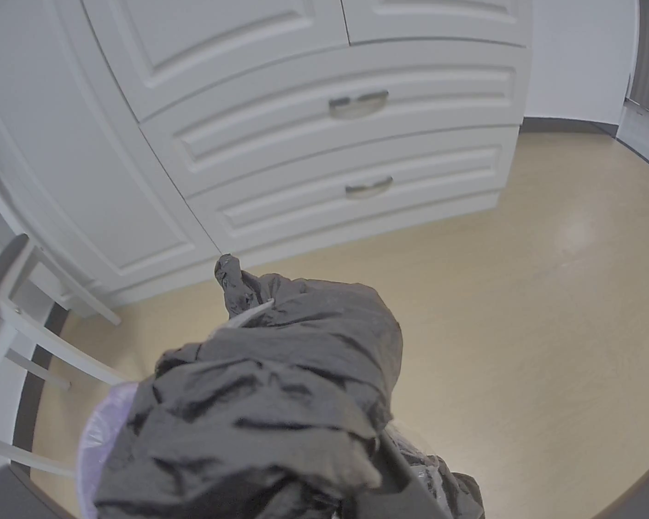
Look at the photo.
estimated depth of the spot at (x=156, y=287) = 667 mm.
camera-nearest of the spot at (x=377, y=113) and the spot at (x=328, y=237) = The spot at (x=377, y=113).
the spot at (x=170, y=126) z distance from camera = 368 mm.
